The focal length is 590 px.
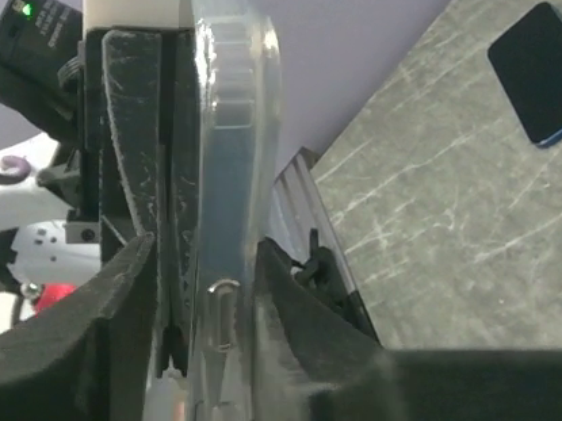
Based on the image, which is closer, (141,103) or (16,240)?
(141,103)

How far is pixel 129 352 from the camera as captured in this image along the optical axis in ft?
0.343

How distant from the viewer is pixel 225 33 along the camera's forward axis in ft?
0.338

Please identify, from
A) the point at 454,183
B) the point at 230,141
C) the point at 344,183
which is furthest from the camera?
the point at 344,183

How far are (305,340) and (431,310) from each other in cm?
46.9

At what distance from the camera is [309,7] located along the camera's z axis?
2.329 ft

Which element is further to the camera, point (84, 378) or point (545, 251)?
point (545, 251)

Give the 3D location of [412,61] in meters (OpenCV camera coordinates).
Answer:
(0.155, -0.178, 0.710)

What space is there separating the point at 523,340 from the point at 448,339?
0.067 meters

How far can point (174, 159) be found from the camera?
0.210m

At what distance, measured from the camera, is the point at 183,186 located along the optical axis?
20.4 centimetres

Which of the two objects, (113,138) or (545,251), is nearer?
(113,138)

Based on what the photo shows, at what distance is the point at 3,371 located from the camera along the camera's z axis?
2.46 inches

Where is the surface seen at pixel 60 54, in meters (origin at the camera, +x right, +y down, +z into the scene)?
(-0.112, -0.079, 0.284)

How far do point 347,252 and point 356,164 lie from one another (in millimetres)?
118

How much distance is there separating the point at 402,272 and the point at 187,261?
417mm

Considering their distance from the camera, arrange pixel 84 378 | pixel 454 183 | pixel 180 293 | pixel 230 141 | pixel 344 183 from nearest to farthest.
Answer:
pixel 84 378 → pixel 230 141 → pixel 180 293 → pixel 454 183 → pixel 344 183

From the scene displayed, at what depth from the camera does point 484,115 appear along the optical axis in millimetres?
577

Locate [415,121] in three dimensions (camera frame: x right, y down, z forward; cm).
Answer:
(14.6, -9.9, 66.0)

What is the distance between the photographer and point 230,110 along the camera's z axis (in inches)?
3.93

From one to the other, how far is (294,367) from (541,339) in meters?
0.414

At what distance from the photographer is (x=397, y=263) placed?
58.8cm

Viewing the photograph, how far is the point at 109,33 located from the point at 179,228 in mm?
79
